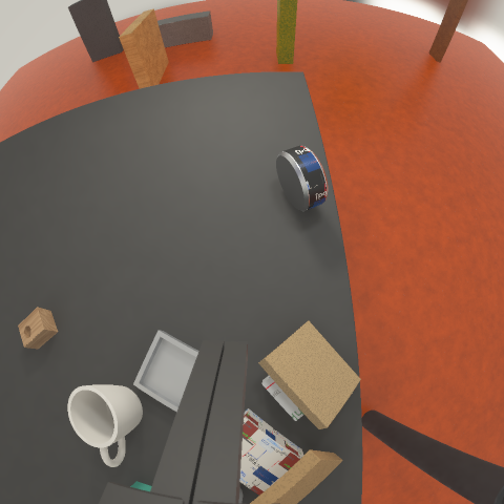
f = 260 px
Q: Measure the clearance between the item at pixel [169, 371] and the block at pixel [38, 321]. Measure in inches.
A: about 6.5 inches
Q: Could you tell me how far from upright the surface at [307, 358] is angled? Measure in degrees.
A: about 56 degrees
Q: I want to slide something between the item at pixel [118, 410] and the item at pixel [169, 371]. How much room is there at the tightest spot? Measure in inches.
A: about 0.5 inches
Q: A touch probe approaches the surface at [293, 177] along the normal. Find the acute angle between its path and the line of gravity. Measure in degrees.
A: about 89 degrees
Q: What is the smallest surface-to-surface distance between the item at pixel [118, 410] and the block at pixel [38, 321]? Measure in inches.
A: about 4.9 inches
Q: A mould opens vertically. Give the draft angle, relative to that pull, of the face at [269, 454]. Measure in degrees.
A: about 90 degrees
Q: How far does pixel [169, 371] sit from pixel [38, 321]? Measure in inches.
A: about 8.8 inches
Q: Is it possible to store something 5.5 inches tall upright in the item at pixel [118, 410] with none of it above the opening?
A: no
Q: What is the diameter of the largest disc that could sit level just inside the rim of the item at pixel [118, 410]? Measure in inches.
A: about 2.5 inches
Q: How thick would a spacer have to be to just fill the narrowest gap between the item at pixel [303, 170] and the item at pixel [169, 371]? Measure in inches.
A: about 8.6 inches
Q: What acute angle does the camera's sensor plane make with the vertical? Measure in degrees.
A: about 69 degrees
